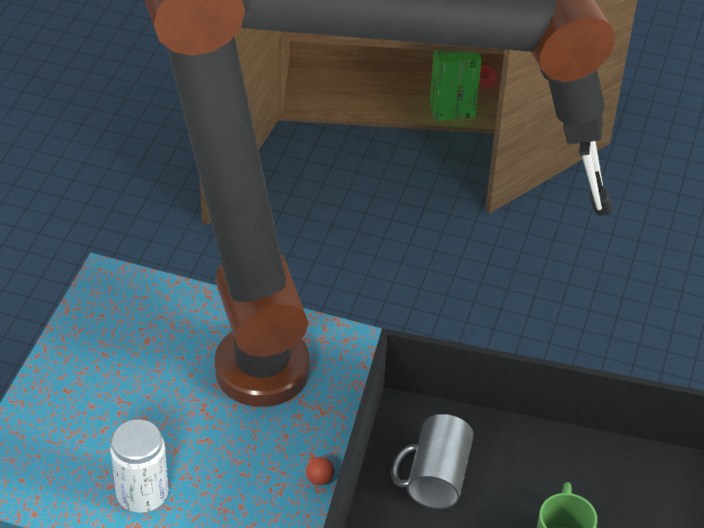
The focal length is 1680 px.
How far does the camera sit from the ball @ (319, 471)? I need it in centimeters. 231cm.
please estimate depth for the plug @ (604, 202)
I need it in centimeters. 240cm.
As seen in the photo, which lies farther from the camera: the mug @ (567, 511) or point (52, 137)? Point (52, 137).
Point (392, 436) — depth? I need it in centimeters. 239cm.
